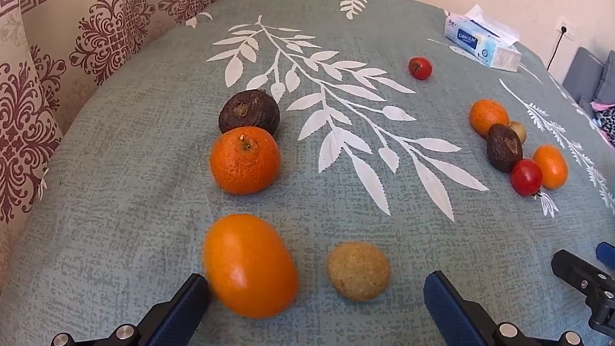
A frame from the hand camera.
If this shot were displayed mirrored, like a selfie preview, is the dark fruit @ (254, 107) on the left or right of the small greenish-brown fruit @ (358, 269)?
Right
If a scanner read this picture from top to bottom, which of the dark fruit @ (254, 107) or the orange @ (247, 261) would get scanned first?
The dark fruit
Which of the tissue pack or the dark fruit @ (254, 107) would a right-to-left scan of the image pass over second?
The dark fruit
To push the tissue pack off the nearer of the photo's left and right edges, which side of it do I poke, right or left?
Left
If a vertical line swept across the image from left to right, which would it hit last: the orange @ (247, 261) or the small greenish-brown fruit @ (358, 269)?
The small greenish-brown fruit
